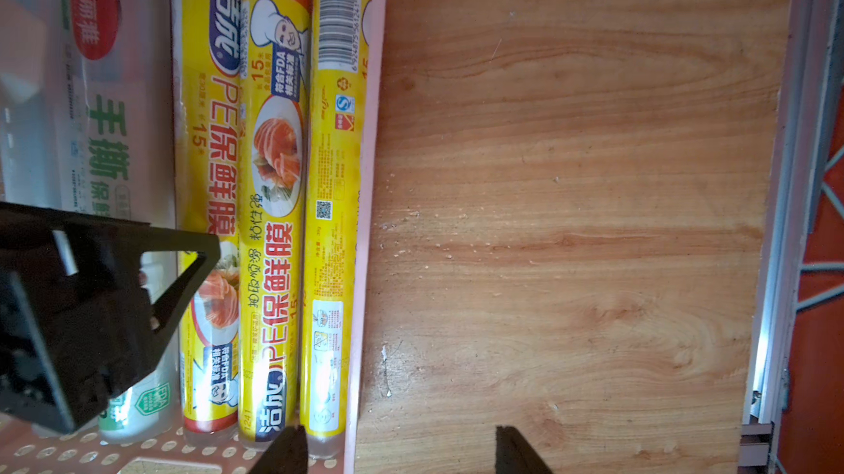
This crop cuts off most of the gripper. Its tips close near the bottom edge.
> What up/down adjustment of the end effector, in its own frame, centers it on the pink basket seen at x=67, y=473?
119 millimetres down
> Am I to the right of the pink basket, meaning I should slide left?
yes
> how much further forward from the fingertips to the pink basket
about 67 millimetres
